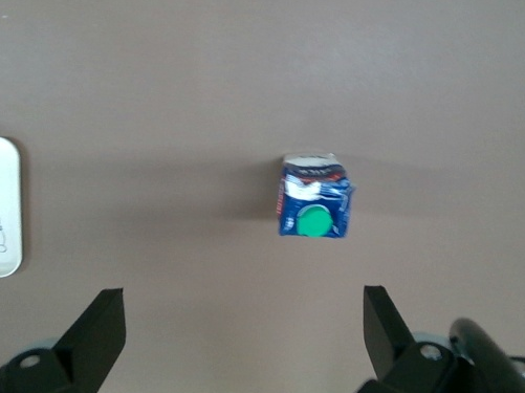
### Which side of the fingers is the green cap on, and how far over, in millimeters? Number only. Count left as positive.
-55

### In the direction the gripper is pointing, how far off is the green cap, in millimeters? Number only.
234

